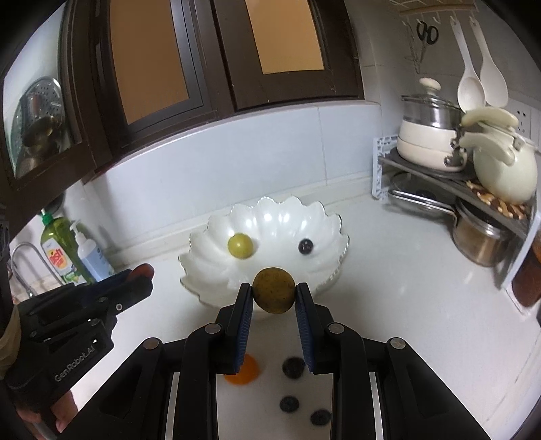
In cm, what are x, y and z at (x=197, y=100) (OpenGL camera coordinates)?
(-20.0, 34.9, -44.2)

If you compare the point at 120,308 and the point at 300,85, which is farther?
the point at 300,85

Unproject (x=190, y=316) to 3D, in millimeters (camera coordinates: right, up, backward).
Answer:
(-141, -142, -312)

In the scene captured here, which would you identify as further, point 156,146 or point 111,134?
point 111,134

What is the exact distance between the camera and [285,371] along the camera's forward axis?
207 mm

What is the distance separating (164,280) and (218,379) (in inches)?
10.11

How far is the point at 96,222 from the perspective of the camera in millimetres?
394

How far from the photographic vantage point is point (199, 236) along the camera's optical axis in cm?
39.1

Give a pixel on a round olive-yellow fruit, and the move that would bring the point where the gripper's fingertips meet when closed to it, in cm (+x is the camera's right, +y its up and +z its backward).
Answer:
(274, 291), offset (-0.1, 0.4, 1.6)

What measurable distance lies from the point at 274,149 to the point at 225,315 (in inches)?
15.95

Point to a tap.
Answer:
(13, 264)

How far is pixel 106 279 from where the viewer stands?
5.00 inches

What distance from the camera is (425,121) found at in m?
0.28

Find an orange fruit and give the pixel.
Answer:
(243,370)

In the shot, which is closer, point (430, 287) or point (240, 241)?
point (430, 287)

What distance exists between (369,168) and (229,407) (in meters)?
0.60

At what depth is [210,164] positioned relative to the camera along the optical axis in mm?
413

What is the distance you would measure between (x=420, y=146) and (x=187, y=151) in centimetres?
46.8

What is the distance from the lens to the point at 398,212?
0.44 meters

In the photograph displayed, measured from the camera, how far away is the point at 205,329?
75 mm
